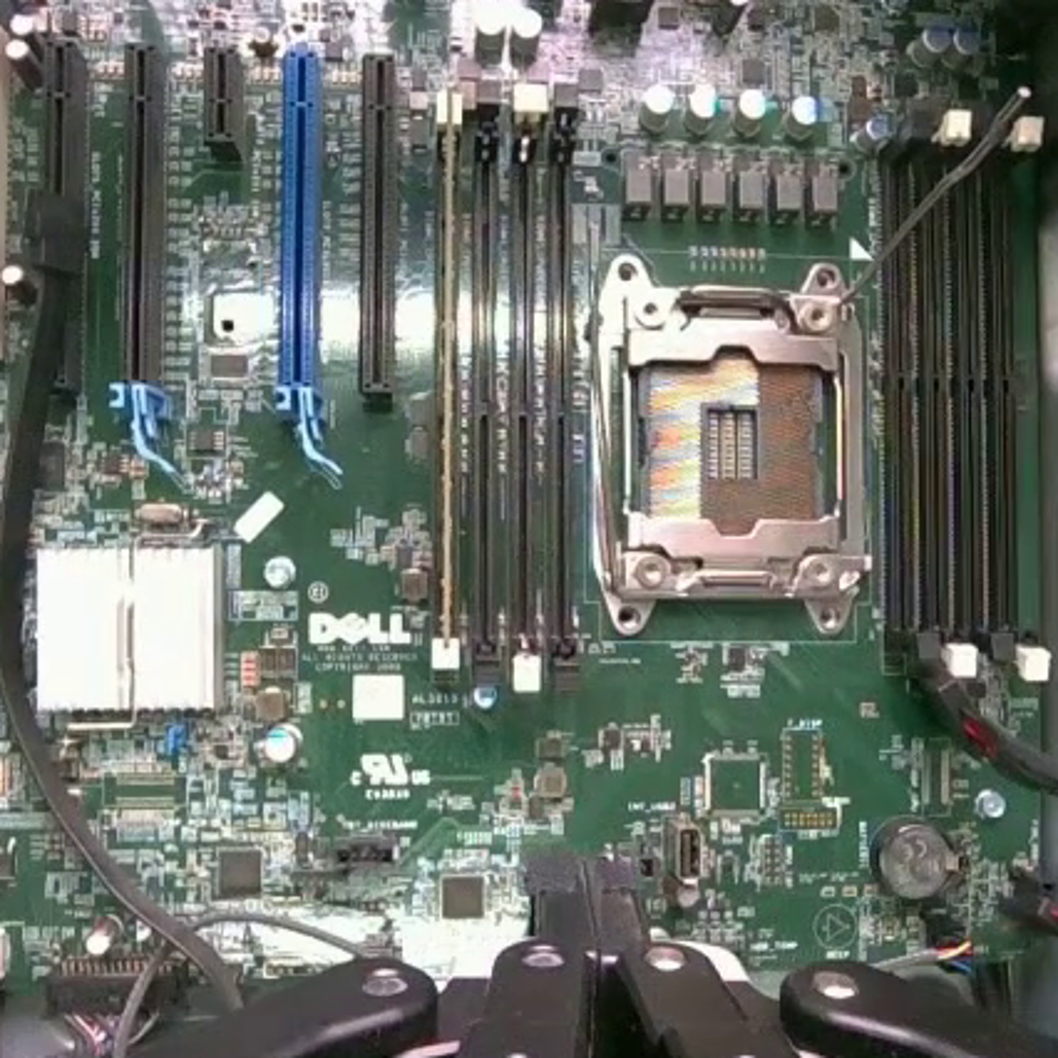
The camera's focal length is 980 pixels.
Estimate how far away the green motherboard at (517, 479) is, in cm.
27.1
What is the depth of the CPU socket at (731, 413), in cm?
26.9
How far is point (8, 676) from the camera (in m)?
0.250
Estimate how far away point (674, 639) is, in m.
0.269
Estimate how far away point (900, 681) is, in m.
0.274
